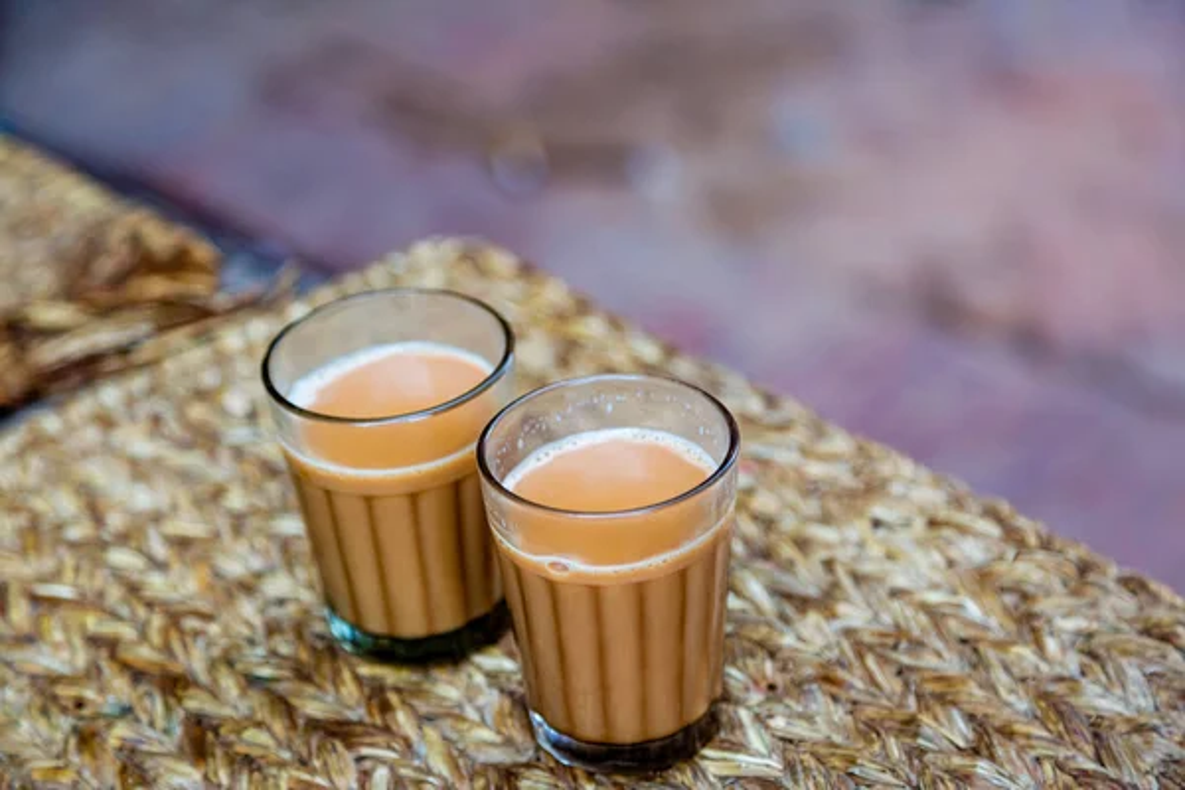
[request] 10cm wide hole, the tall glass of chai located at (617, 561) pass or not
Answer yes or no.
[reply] yes
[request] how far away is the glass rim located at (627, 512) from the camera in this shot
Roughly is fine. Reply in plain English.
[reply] Its depth is about 47cm.
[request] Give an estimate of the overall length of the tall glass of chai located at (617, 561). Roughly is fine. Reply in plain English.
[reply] Somewhere around 10cm.
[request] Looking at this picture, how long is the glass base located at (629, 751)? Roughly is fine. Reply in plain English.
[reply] Around 4cm, longest side.
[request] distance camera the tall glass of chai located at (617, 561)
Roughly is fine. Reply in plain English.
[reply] Close to 48cm.
